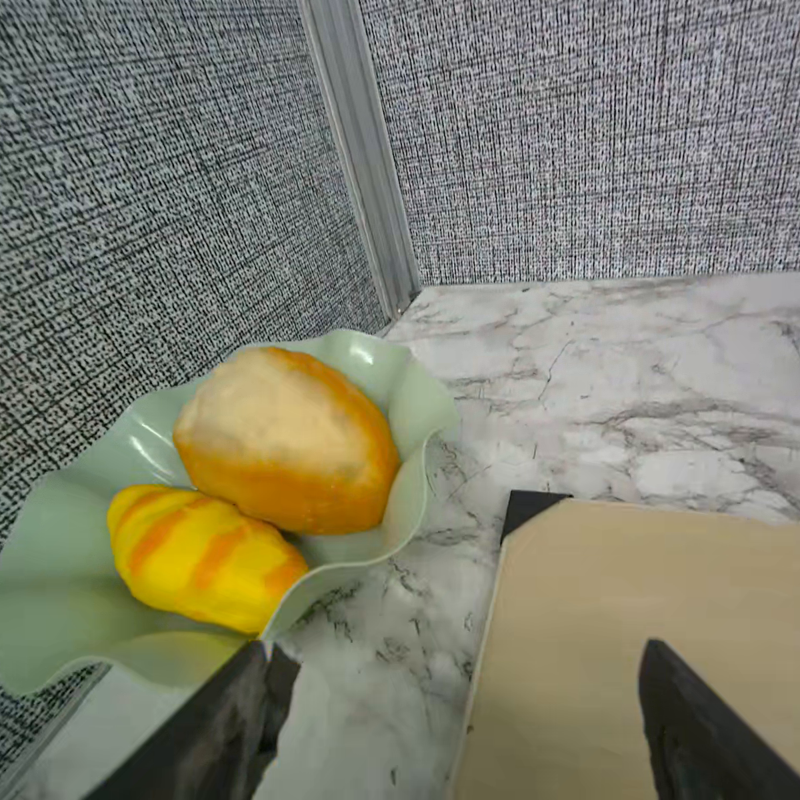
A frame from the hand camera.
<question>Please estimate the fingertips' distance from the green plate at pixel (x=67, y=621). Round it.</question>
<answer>The gap is 19 centimetres.</answer>
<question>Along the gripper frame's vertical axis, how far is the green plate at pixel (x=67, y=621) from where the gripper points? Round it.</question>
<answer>It's 7 centimetres down.</answer>
